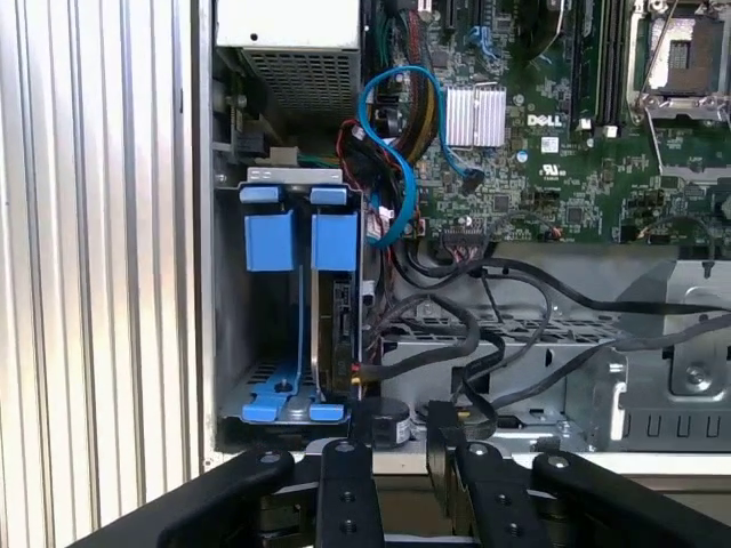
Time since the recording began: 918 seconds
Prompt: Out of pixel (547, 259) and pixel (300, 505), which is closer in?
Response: pixel (300, 505)

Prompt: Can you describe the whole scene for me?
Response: A black two-fingered gripper reaches over an open computer case seen from above. Inside are a green circuit board, a drive bay with blue plastic pieces, and a tangle of black and coloured cables. A ribbed, light metallic surface runs along the left side.

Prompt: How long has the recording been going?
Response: 918 seconds

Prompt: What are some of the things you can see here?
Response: A green circuit board, cables, blue plastic brackets, a heatsink and black gripper fingers

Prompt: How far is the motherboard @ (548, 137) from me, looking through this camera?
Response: 342 millimetres

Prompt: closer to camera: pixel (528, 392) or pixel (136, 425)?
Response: pixel (528, 392)

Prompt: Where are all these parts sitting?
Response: Inside an open metal computer case

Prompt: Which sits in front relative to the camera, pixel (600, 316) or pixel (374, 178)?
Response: pixel (374, 178)

